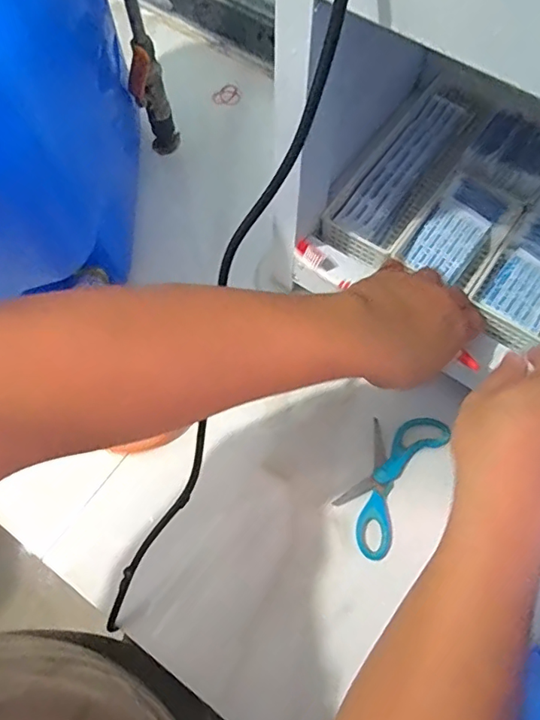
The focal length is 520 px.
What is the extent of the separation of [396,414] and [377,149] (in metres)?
0.266

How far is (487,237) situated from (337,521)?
11.60 inches

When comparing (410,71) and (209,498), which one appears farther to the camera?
(410,71)

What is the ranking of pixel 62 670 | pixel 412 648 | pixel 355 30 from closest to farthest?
pixel 412 648
pixel 62 670
pixel 355 30

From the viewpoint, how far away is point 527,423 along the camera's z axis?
323 mm

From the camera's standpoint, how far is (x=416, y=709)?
0.269 meters

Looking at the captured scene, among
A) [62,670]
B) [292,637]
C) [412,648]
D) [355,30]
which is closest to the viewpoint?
[412,648]

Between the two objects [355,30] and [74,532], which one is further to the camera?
[355,30]

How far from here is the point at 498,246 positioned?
477mm

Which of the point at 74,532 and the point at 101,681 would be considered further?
the point at 74,532

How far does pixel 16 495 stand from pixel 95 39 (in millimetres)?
393

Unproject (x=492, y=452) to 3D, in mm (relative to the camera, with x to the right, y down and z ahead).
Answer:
(137, 57, 322)

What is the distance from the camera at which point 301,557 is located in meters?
0.464

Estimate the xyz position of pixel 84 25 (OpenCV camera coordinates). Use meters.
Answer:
(-0.147, -0.266, 0.415)

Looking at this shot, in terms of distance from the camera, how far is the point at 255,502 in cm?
48.9

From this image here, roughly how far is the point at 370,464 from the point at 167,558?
8.03 inches

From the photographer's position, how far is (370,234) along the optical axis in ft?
1.644

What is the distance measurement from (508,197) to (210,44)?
1.508 ft

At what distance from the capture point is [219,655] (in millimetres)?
433

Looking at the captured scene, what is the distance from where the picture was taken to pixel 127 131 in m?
0.525

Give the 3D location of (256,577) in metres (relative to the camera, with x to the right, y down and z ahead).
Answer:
(-0.012, 0.192, 0.462)

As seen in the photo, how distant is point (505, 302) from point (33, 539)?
465 millimetres

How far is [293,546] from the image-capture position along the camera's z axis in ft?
1.539
